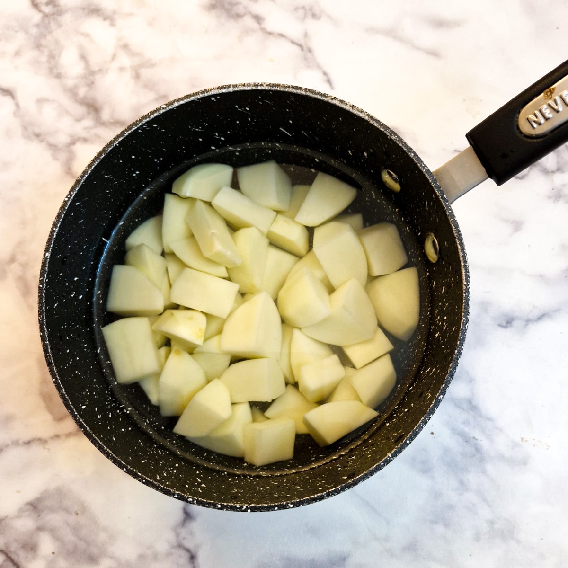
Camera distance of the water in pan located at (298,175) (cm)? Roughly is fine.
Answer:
42 cm or so.
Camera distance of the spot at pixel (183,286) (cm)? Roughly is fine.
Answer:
40 cm or so.
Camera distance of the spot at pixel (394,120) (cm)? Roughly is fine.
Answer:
41 cm or so.
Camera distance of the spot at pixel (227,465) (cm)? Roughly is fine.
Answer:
40 cm or so.
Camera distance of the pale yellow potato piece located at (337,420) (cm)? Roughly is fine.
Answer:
39 cm or so.
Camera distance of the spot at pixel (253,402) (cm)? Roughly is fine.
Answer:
40 cm or so.
